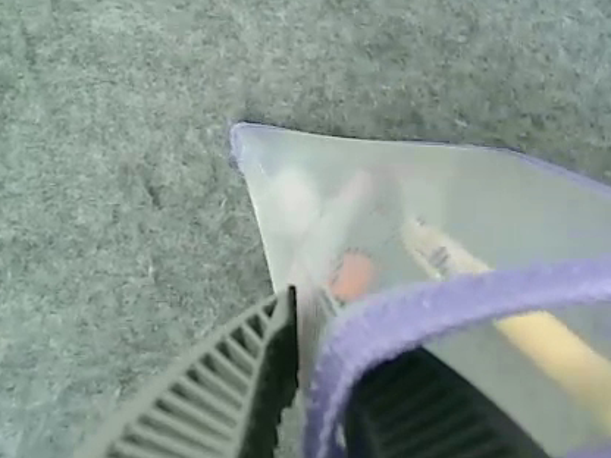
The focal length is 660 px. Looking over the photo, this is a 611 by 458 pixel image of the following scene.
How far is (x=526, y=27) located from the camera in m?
0.32

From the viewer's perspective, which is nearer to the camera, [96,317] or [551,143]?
[96,317]

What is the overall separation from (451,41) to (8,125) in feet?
0.66

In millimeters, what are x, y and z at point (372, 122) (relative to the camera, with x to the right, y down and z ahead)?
(31, -50, 305)

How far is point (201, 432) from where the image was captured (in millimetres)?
96

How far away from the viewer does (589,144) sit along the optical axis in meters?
0.33

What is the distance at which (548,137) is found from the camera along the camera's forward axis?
322mm

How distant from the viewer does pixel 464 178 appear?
0.943ft

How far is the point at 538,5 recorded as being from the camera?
327 mm

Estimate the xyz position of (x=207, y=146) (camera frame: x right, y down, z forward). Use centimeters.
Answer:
(-4.2, -3.6, 29.0)

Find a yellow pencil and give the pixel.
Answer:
(533, 339)

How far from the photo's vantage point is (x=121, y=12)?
0.941 feet

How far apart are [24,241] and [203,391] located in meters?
0.20

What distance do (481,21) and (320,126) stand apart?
0.10m

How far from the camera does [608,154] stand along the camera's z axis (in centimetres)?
32.8

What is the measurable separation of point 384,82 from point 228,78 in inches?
2.84

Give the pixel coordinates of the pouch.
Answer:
(503, 260)

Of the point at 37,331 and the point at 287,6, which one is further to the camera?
the point at 287,6
